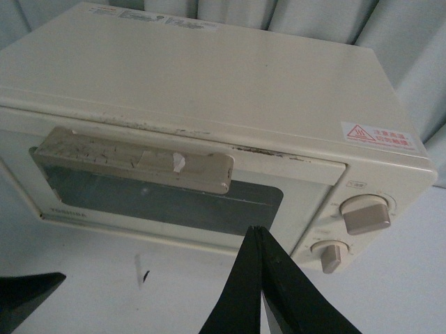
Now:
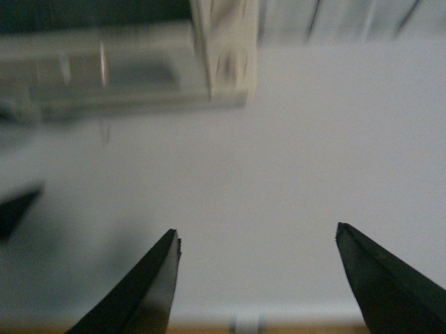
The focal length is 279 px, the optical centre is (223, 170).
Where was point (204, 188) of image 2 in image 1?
out of view
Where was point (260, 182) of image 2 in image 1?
out of view
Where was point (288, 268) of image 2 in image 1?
out of view
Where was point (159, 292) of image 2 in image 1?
on the gripper
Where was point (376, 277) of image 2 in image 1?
on the gripper
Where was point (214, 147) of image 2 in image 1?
out of view
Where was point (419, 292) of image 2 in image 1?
on the gripper
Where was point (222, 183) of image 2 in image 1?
out of view
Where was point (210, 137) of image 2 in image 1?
out of view
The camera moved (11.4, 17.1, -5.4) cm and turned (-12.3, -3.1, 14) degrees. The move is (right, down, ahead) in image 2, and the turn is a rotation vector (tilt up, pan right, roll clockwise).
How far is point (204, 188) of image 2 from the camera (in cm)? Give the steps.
Match in image 1: out of view, so can't triangulate
Depth ≈ 31.9 cm
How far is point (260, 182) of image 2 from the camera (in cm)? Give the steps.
Match in image 1: out of view, so can't triangulate
Depth ≈ 31.7 cm
